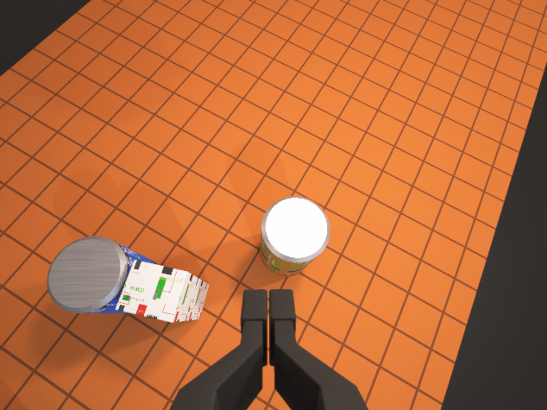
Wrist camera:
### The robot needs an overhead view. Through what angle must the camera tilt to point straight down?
20°.

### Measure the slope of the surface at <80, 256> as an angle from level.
0°.

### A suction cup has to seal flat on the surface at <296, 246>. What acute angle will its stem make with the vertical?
0°.

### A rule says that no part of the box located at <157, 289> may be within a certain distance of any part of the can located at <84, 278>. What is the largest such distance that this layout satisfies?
0.4cm.

